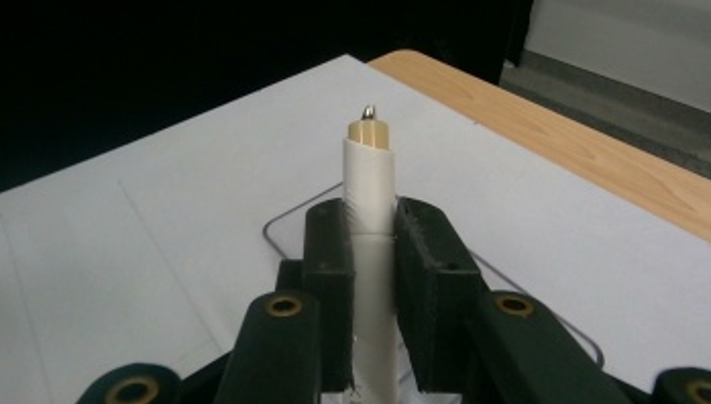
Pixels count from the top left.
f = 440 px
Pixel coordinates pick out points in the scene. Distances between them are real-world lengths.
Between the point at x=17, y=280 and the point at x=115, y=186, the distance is 10.7 cm.
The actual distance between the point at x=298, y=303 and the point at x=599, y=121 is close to 175.6 cm.
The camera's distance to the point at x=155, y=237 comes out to 33.1 cm.
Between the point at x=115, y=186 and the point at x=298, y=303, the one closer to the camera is the point at x=298, y=303.
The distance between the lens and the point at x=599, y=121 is 157.8 cm.
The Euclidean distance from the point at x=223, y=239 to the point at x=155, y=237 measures 5.4 cm.
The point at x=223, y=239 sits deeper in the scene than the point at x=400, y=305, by 23.5 cm.
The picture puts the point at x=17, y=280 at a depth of 30.3 cm.
